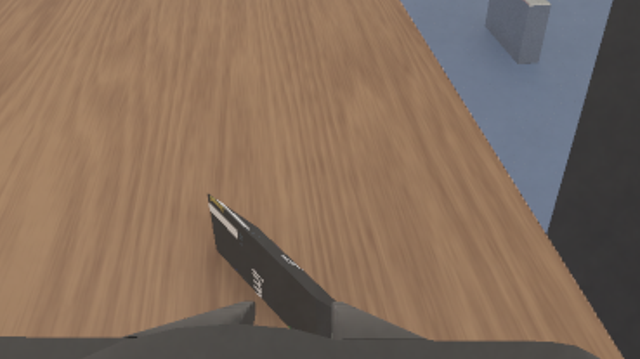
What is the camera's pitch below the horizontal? 39°.
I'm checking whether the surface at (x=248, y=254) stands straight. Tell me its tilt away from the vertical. 0°.
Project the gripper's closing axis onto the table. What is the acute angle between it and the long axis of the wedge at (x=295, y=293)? 50°.
